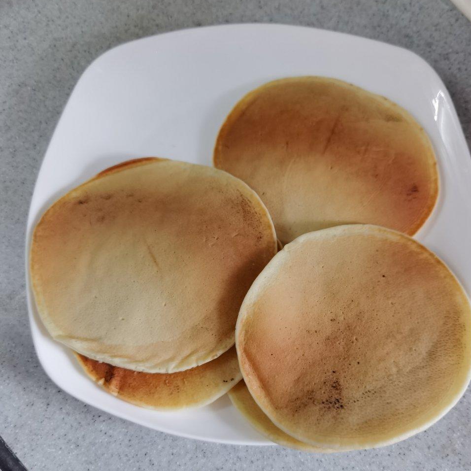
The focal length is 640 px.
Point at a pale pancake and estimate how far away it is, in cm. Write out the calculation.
Position in the image: (150, 263)
Edge pixels: (39, 305), (268, 218)
Apparent size = sqrt((268 - 39)^2 + (305 - 218)^2) = 245 px
Physical size ≈ 12.0 cm
Distance = focal length * physical size / apparent size = 640 * 12.0 / 245 = 31.3 cm
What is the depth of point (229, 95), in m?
0.346
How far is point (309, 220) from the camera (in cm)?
32.0
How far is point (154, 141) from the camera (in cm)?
34.4
